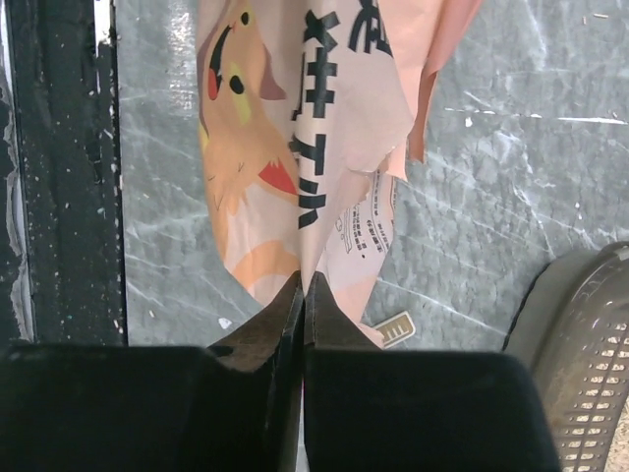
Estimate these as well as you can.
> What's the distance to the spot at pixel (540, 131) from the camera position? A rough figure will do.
about 31 cm
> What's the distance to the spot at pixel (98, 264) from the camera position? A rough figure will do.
about 28 cm
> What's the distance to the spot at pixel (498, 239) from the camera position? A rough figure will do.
about 32 cm
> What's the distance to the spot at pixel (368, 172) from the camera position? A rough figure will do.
about 13 cm
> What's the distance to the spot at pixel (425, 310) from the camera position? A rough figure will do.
about 32 cm
